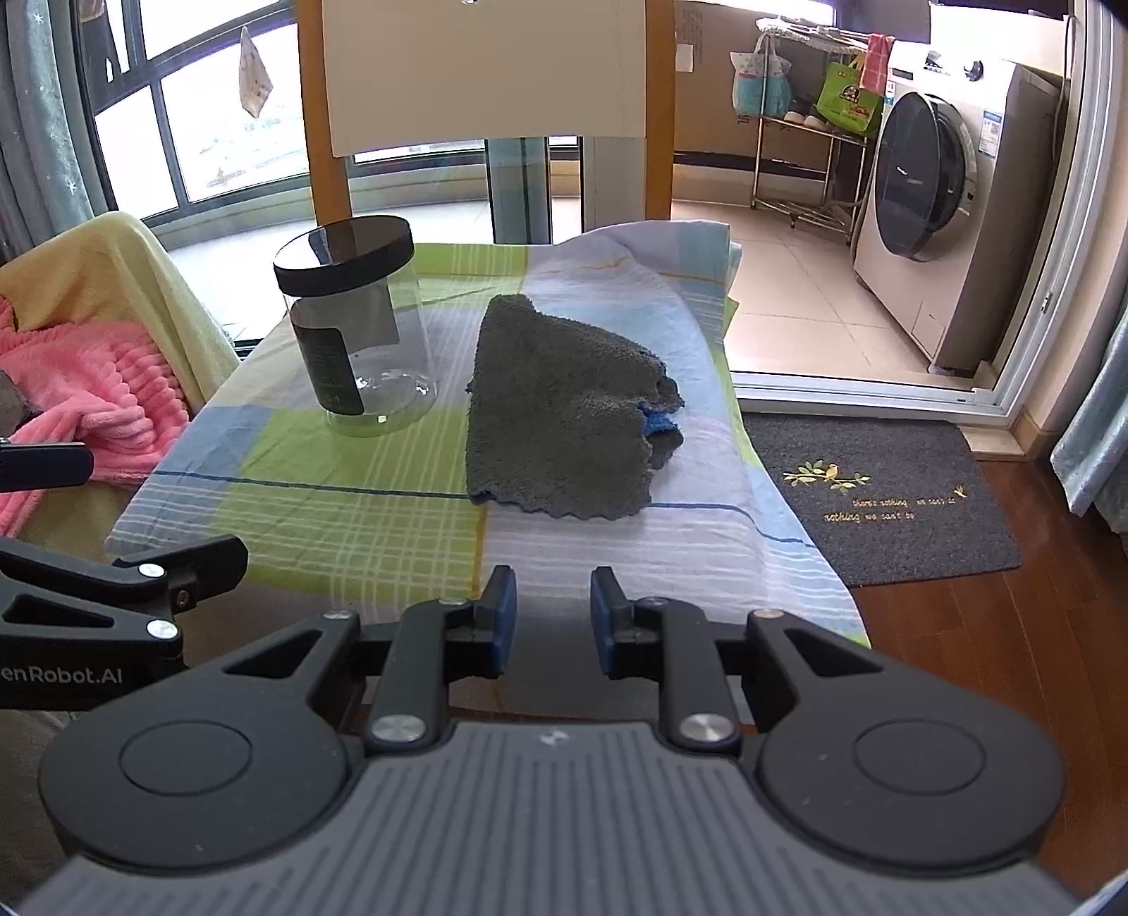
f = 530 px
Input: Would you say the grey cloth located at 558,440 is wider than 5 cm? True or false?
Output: true
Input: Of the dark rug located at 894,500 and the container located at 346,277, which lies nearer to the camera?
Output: the container
